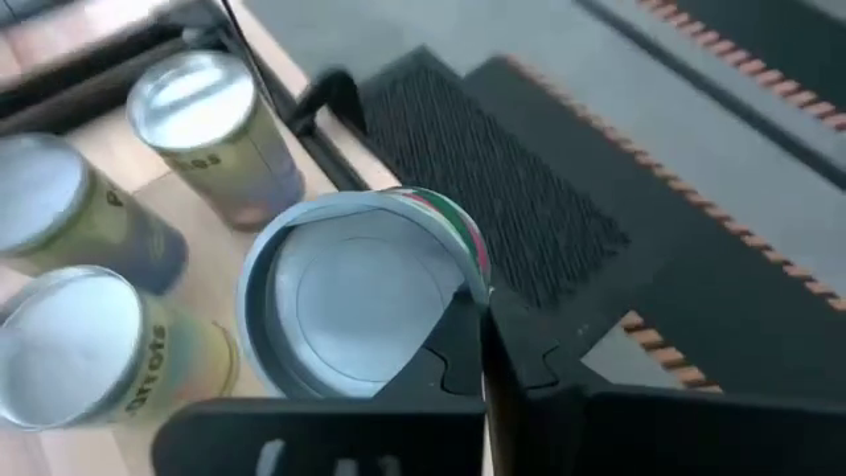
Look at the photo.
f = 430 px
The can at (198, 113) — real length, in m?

0.112

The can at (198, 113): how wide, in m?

0.061

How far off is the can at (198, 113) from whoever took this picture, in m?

0.228

